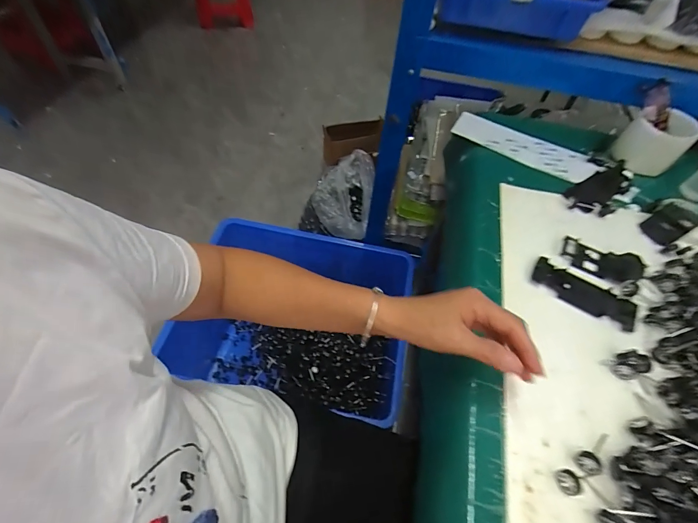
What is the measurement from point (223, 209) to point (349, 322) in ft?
4.710

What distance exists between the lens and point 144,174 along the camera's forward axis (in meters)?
1.709

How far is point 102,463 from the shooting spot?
18.8 centimetres

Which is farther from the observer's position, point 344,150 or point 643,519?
point 344,150

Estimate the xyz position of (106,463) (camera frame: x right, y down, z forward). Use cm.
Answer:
(-13.5, 11.2, 19.0)

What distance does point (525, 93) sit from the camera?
873 mm

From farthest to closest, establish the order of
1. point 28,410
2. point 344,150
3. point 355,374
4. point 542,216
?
point 344,150, point 355,374, point 542,216, point 28,410

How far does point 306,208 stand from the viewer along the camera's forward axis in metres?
1.289

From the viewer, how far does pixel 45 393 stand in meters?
0.172

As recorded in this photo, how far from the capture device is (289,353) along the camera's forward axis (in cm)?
108.4

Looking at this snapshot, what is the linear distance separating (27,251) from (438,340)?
292 millimetres

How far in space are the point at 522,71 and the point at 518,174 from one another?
0.207 meters

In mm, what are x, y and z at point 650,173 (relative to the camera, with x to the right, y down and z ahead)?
(498, -146, 564)

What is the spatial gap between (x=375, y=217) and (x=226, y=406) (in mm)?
742

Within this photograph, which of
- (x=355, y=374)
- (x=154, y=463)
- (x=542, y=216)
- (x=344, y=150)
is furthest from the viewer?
(x=344, y=150)

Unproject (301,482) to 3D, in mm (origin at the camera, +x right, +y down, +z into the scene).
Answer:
(-70, 330, 509)

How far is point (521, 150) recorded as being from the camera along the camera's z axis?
1.896 ft

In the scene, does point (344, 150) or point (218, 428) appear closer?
point (218, 428)

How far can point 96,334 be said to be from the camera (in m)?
0.201

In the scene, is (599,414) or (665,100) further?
(665,100)

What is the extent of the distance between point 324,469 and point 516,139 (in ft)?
2.040

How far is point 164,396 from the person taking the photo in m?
0.236

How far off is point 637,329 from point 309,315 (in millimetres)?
384
